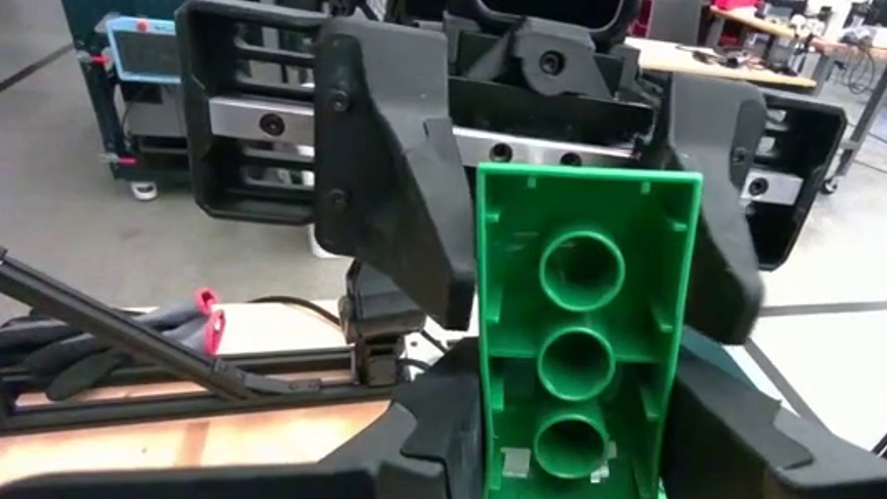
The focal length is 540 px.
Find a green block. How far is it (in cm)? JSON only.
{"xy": [588, 230], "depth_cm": 8.2}
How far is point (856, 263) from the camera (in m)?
2.998
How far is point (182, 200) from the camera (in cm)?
236.7
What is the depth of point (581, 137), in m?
0.158
